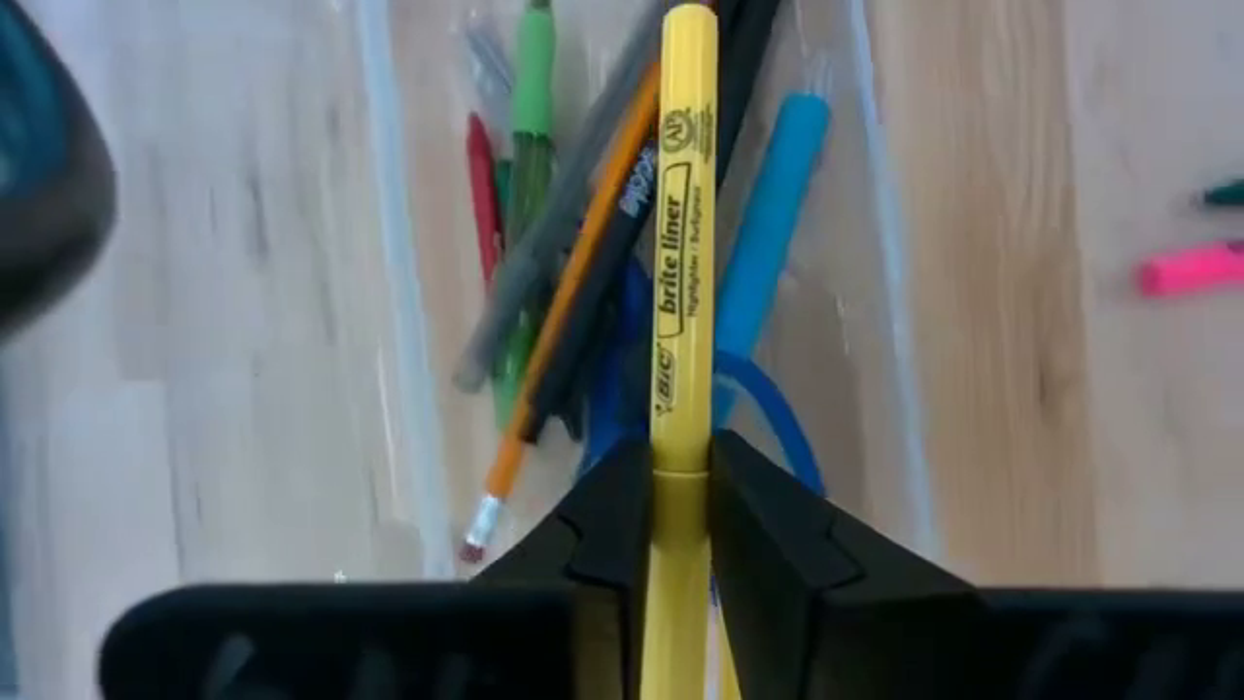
<question>Counting pixel rows from the top of the image, which of the green pen at x=537, y=35 or the blue pen at x=797, y=142 has the lower row index?</question>
<answer>the green pen</answer>
<question>If you stood facing the lens, would the green pen at x=537, y=35 be on your right compared to the blue pen at x=797, y=142?</question>
<answer>yes</answer>
